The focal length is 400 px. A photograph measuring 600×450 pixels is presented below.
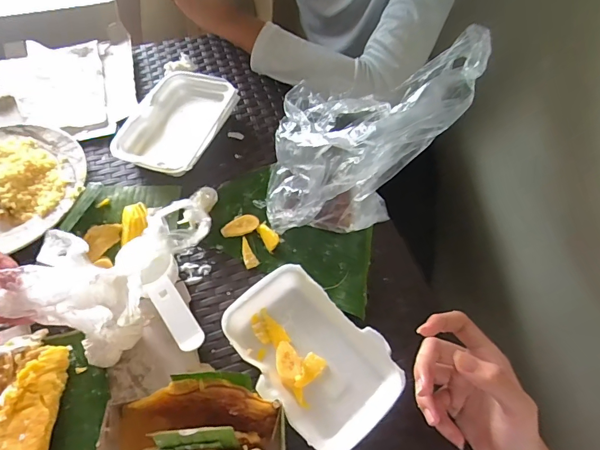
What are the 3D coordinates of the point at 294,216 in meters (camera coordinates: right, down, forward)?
(-0.007, -0.010, 0.481)

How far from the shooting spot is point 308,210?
0.47 m

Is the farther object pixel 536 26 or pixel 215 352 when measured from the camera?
pixel 536 26

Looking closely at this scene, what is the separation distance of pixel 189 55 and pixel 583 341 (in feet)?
2.82

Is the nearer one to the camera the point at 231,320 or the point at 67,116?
the point at 231,320

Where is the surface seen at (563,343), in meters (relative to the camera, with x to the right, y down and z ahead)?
(0.507, 0.228, 0.778)

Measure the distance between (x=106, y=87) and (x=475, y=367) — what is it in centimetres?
65.4

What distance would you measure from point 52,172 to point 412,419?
533 mm

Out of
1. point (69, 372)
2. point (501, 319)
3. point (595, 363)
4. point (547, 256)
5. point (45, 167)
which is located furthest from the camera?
point (501, 319)

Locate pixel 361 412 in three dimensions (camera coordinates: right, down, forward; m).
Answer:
(0.059, 0.180, 0.388)

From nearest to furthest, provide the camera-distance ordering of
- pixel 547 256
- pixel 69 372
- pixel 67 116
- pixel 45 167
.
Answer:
pixel 69 372, pixel 45 167, pixel 67 116, pixel 547 256

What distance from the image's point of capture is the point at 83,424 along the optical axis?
1.267 feet

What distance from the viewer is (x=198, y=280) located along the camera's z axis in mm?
472

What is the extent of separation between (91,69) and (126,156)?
0.24 m

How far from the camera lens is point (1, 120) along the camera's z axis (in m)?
0.61

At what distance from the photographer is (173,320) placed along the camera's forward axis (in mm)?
410

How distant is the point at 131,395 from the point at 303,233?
25.5 cm

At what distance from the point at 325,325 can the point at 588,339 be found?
1.834 feet

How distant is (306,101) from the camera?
0.48 metres

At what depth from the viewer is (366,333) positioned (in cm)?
41.4

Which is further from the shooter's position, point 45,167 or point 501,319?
point 501,319

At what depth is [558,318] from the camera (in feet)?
2.55

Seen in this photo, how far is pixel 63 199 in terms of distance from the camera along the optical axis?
0.51m
